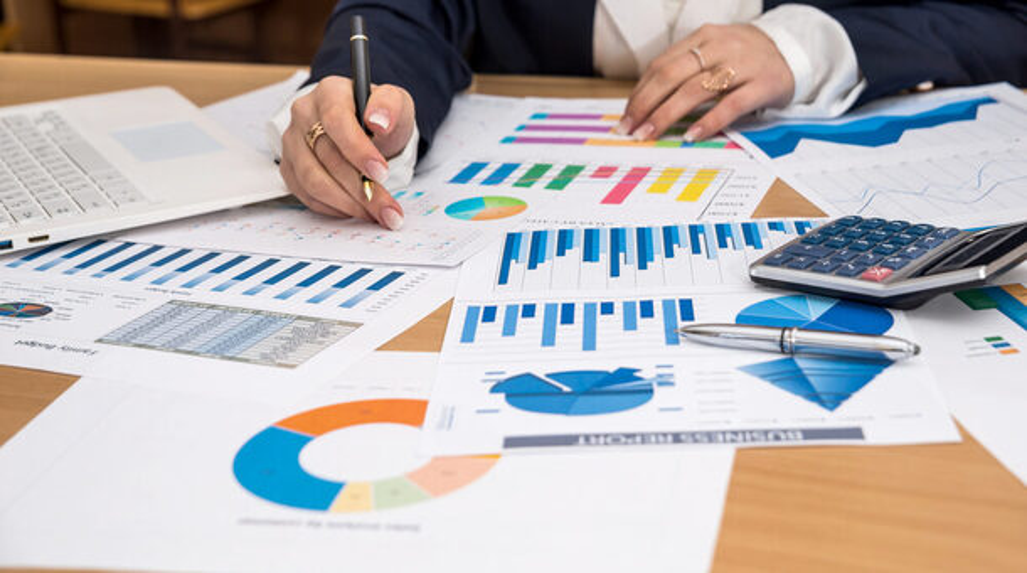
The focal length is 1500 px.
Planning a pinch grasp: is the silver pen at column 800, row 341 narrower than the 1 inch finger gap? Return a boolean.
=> true
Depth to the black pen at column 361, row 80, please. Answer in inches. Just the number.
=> 41.1
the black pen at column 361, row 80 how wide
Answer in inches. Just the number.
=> 0.4
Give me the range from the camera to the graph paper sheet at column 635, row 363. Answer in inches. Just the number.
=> 32.6
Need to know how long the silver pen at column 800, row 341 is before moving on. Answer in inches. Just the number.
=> 5.2
